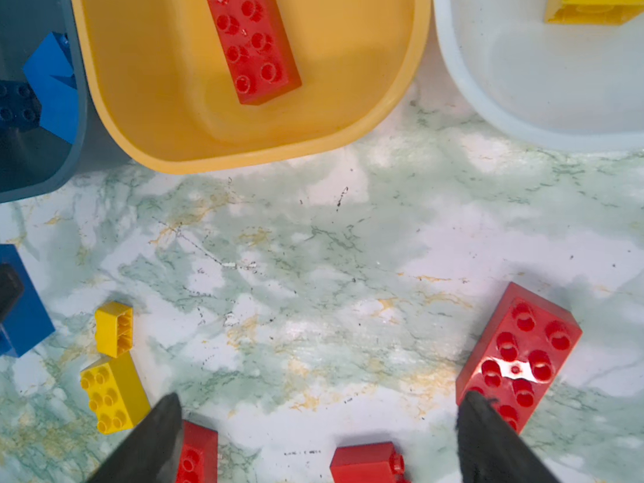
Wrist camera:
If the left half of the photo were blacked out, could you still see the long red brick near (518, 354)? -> Yes
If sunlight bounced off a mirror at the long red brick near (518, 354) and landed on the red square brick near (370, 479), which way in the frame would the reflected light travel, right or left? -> Left
